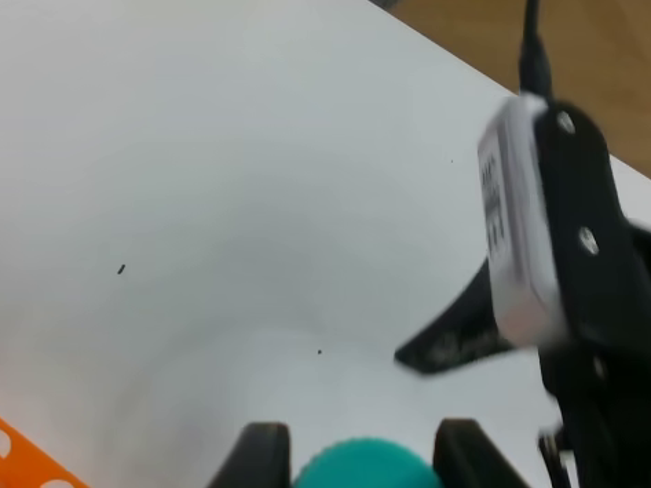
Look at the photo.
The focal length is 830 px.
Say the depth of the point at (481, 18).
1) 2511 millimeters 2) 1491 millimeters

2

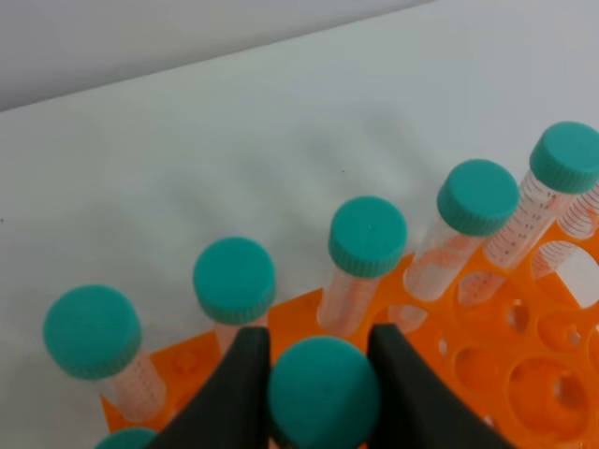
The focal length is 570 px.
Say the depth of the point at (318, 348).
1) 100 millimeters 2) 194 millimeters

1

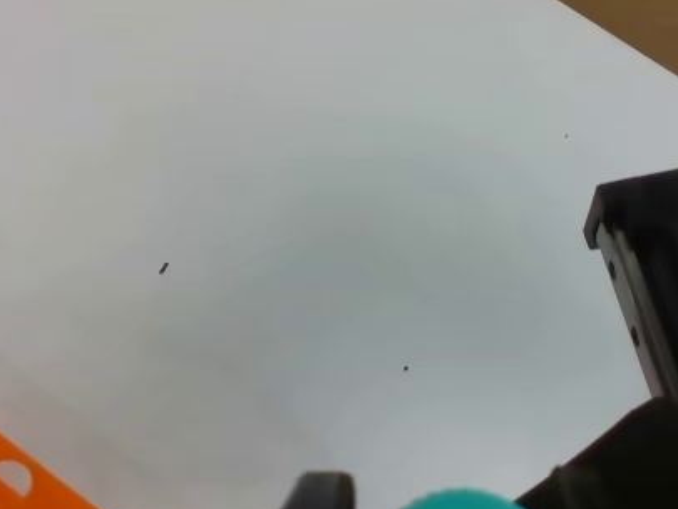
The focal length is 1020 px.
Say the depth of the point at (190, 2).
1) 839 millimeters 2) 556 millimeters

2

